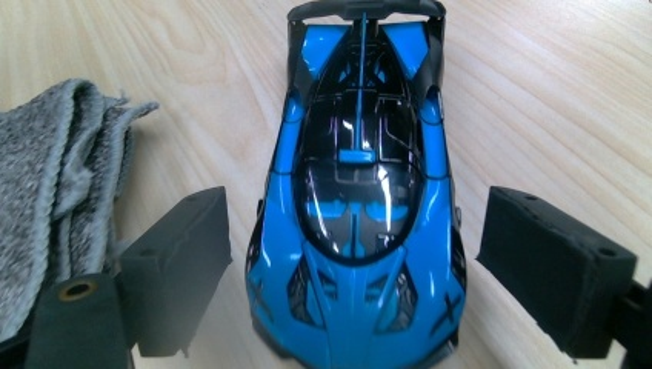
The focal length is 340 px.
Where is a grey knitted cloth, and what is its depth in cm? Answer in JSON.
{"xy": [66, 142], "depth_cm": 12.4}
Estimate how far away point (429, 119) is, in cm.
12.1
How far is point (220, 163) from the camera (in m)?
0.15
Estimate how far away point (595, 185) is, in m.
0.13
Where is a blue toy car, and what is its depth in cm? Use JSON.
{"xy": [355, 266], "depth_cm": 10.0}
